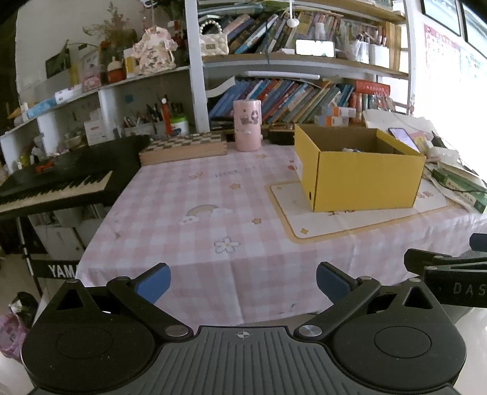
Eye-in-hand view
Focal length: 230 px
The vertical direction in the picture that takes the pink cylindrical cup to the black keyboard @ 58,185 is down.
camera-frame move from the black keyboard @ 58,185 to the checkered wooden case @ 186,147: 474 millimeters right, 107 millimeters up and 72 millimeters forward
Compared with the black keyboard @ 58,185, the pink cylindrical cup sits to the right in the photo.
